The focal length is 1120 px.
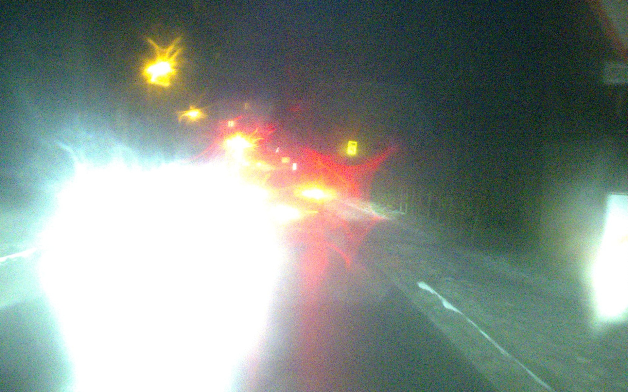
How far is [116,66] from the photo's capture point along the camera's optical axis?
156ft

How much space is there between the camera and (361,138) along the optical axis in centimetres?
5543

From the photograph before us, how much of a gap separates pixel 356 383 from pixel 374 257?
445 inches

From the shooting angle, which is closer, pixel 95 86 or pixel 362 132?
pixel 95 86

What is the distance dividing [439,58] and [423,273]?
30522mm

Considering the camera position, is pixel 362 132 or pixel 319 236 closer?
pixel 319 236

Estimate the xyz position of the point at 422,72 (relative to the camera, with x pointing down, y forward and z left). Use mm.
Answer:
(-4319, 40747, -4023)

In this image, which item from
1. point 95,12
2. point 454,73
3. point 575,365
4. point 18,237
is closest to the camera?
point 575,365

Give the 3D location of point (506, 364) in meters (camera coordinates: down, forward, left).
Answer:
(1.32, 8.63, -1.50)

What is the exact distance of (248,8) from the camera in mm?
58183

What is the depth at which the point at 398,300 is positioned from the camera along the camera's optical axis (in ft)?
45.0

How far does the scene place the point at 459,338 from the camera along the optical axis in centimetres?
1031

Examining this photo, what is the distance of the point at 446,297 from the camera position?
13082 mm

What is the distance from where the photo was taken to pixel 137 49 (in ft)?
156

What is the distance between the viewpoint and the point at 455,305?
12.2 meters

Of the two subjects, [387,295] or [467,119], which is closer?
[387,295]

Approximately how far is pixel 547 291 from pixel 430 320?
9.55 ft

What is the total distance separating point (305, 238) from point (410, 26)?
22.4m

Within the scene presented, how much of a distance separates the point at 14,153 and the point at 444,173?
20.1 m

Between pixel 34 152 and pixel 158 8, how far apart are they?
1018cm

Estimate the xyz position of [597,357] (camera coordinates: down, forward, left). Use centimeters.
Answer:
(129, 882, -224)

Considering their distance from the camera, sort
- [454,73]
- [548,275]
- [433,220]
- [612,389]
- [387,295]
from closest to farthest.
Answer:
[612,389] < [387,295] < [548,275] < [433,220] < [454,73]

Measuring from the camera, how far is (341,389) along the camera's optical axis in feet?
26.1
